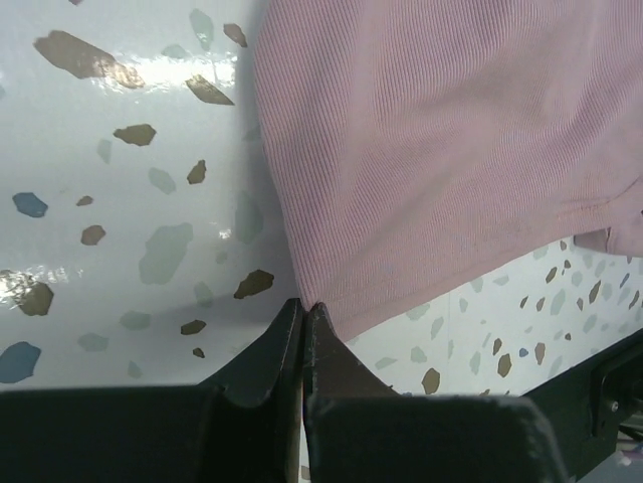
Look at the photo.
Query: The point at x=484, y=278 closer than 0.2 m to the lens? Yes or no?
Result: no
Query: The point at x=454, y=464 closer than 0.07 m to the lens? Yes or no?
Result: yes
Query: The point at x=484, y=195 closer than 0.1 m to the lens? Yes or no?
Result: no
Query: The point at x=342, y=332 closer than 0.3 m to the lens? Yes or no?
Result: yes
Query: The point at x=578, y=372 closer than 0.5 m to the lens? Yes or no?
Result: yes
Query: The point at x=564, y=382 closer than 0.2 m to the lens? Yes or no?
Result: no
